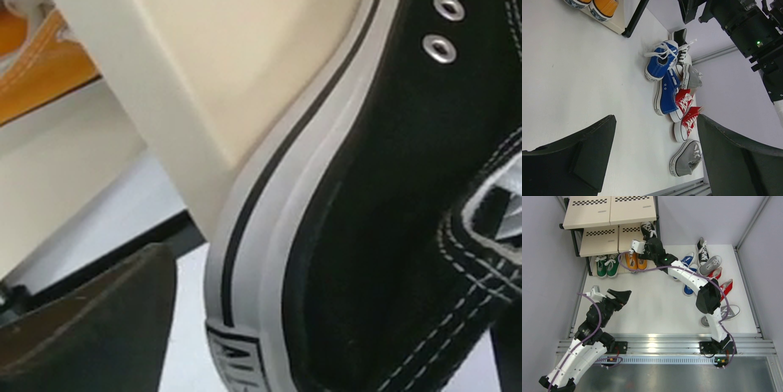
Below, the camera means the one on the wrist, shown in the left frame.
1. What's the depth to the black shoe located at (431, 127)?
I'd say 5.6 inches.
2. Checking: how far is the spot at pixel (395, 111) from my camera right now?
Approximately 5.8 inches.
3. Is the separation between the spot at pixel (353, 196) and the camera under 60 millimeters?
no
